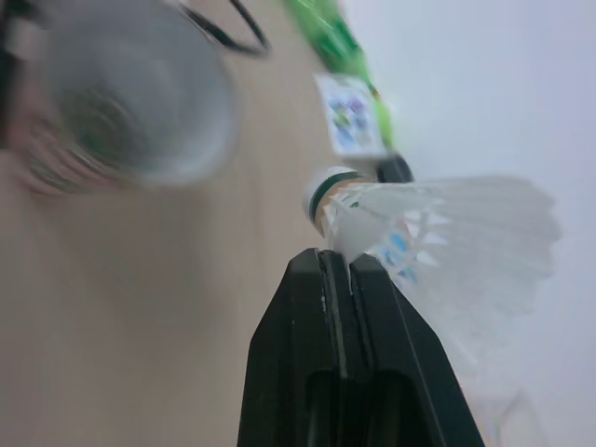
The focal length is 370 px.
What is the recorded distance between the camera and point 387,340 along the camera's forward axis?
0.06 m

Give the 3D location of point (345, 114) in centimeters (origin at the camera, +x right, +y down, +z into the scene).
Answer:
(6.5, -16.1, 52.6)

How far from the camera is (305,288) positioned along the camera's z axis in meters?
0.07

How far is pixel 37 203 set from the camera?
0.20 metres

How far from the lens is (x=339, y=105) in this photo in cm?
52.8

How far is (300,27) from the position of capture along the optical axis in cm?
55.7

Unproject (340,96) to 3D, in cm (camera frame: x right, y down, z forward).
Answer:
(6.0, -19.0, 53.5)

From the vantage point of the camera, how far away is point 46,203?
204 millimetres

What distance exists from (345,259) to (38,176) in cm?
19.2

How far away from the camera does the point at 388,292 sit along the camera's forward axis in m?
0.07

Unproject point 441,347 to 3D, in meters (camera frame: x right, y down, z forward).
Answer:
(0.025, 0.021, 0.063)

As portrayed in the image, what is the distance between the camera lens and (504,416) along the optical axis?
0.41 m

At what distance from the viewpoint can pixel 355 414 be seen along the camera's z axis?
6.0 centimetres
